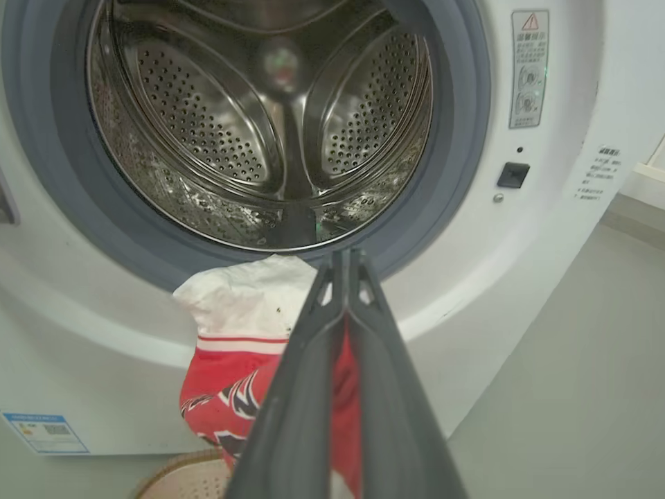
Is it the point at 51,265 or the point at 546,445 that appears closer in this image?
the point at 51,265

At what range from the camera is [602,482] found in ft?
1.743

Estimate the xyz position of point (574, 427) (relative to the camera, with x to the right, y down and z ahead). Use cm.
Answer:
(44.9, 33.3, 60.5)

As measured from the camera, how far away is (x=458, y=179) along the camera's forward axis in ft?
0.927

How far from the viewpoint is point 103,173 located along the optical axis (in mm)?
313

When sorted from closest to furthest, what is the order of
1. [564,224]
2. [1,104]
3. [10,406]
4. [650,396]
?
[1,104]
[564,224]
[10,406]
[650,396]

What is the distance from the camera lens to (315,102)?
607 millimetres

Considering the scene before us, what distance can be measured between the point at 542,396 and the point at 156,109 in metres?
0.905

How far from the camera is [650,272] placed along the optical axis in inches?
40.33

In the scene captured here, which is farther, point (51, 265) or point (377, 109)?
point (377, 109)

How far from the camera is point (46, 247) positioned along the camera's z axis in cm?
29.8

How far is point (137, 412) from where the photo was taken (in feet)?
1.387

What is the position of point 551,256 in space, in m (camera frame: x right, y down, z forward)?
(0.214, 0.007, 0.321)

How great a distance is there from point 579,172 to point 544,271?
0.109 m

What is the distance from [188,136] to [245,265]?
1.296 feet

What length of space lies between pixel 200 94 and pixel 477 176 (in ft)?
1.676

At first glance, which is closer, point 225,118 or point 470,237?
point 470,237

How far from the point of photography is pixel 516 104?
0.249 m

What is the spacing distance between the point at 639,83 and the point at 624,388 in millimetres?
729

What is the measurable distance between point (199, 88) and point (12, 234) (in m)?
0.401

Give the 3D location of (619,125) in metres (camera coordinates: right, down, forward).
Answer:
(0.222, -0.096, 0.243)

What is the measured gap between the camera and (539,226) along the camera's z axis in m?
0.299

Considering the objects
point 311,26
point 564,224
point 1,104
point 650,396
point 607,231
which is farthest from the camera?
point 607,231
